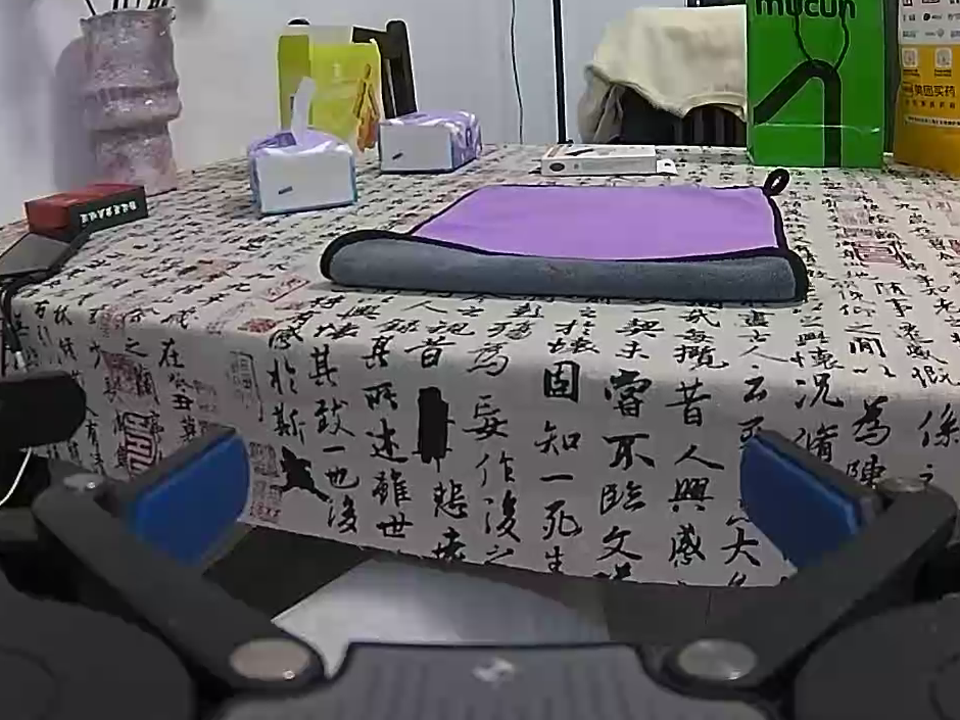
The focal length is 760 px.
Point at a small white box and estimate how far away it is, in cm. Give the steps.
Location: (299, 173)
Opposite edges: (250, 176), (354, 163)
Size in pixels = sqrt((354 - 250)**2 + (176 - 163)**2) = 105 px
True size ~ 10.2 cm
Distance from the camera = focal length * true size / size in pixels = 760 * 10.2 / 105 = 73.8 cm
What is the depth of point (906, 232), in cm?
55.0
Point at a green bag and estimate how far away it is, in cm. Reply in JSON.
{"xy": [815, 11], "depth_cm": 82.5}
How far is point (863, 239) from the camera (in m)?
0.532
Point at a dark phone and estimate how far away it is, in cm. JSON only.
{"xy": [33, 255], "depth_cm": 57.4}
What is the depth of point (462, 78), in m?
2.021
